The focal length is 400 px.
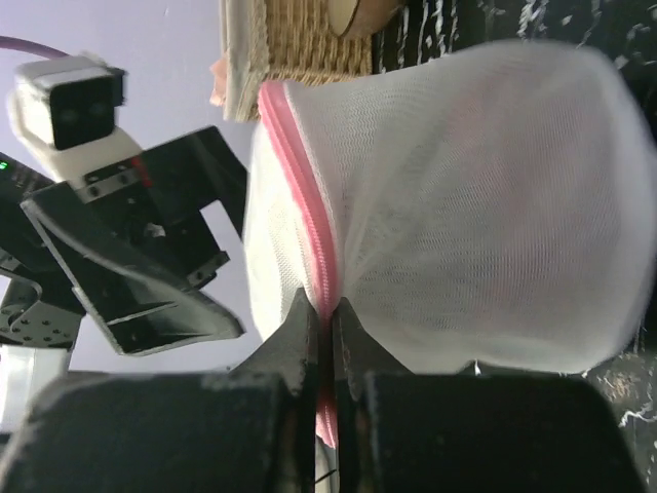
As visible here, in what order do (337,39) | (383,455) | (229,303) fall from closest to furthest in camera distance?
(383,455)
(337,39)
(229,303)

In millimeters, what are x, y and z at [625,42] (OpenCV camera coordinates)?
(144, -103, 196)

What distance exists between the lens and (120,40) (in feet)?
2.274

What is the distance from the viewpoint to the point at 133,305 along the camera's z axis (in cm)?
21.1

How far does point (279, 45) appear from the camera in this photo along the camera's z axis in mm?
472

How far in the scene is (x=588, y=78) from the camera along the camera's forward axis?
0.183 m

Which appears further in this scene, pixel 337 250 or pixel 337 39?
pixel 337 39

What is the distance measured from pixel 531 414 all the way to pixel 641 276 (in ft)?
0.628

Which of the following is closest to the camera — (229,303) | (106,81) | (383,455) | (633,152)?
(383,455)

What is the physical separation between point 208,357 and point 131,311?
26.57 inches

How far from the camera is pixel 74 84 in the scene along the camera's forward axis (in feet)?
0.687

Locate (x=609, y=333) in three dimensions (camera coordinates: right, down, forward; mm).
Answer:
(129, 38, 185)

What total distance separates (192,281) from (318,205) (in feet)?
0.526

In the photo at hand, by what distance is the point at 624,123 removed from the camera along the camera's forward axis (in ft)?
0.586

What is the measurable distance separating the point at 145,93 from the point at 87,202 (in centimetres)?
59.3

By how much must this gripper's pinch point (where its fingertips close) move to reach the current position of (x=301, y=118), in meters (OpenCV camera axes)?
(-0.008, -0.059, -0.030)

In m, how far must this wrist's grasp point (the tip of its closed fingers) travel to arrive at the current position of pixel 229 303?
0.724

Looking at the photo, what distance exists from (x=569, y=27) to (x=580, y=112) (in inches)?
3.42

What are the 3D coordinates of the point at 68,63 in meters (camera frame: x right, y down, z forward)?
(-0.139, -0.099, 0.209)

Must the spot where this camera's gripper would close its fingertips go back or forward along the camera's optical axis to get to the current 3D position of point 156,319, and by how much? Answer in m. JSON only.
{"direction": "forward", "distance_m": 0.063}

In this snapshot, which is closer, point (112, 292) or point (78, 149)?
point (112, 292)

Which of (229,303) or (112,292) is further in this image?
(229,303)

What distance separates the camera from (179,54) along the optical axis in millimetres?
721

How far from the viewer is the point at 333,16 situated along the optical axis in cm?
44.6

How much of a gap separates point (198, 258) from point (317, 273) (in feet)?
0.520

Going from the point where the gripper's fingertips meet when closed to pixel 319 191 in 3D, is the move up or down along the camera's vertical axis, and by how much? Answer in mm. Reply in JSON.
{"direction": "up", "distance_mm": 36}

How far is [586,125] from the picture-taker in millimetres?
175
